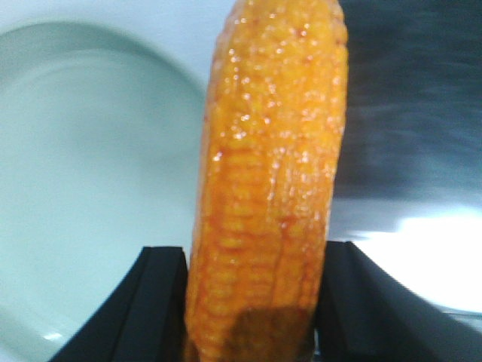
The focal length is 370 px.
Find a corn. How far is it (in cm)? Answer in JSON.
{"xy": [276, 99], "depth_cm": 8.3}
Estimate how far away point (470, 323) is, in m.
0.16
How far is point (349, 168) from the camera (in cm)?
15.8
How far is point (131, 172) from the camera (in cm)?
20.8
